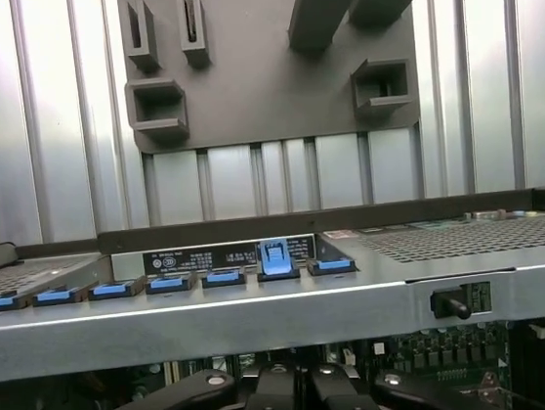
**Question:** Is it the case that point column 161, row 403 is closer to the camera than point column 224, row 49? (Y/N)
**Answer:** Y

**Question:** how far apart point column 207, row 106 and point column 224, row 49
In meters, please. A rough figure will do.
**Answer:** 0.04 meters

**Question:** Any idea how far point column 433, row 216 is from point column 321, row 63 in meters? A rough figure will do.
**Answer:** 0.14 meters

